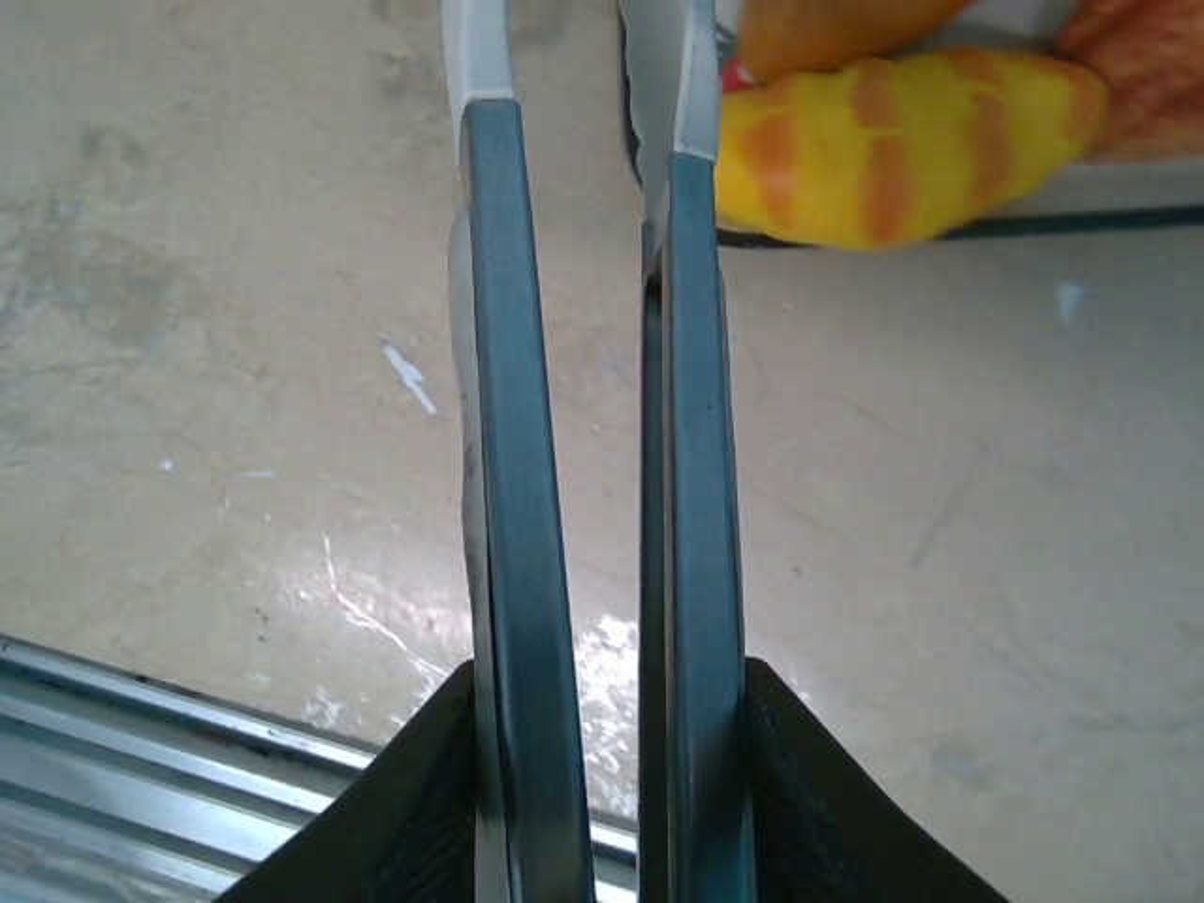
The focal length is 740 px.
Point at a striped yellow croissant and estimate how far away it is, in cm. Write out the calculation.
Pixel: (885, 142)
Edges: (899, 58), (923, 239)
Size in pixels = √((923 − 899)² + (239 − 58)²) = 183 px
True size ≈ 5.4 cm
Depth = focal length × true size / size in pixels = 740 × 5.4 / 183 = 21.8 cm
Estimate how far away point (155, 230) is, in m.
0.293
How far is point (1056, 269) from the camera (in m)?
0.257
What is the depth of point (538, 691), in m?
0.077
